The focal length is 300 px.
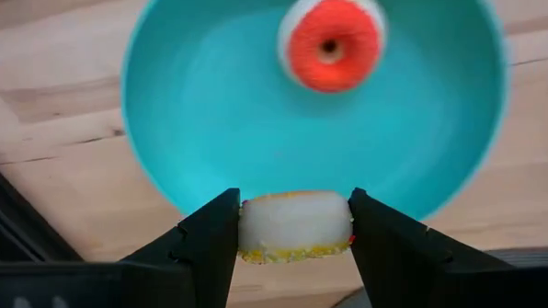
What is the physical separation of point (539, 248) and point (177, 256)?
0.299 meters

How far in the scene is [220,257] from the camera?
2.98 inches

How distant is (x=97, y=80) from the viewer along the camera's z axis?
172 millimetres

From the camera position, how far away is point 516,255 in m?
0.245

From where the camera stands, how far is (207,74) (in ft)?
0.521

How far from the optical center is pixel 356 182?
0.200 m

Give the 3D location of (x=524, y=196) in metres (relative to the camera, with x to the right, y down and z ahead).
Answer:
(0.176, 0.030, 0.208)

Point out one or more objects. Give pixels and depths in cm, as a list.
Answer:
- small red donut (331, 41): 13.2 cm
- small yellow donut (294, 226): 8.7 cm

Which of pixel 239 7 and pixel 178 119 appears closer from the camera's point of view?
pixel 239 7

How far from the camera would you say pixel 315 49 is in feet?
0.433

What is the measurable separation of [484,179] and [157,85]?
0.215 metres

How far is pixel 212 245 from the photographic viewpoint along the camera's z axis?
6.8 cm

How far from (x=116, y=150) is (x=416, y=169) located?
0.198 metres

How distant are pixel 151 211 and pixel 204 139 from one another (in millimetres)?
95

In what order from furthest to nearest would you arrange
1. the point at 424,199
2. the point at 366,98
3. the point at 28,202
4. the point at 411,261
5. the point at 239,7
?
1. the point at 28,202
2. the point at 424,199
3. the point at 366,98
4. the point at 239,7
5. the point at 411,261

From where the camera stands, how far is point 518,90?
163mm

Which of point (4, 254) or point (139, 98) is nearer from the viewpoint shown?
point (139, 98)

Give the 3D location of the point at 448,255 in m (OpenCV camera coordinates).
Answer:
(0.036, 0.021, 0.062)
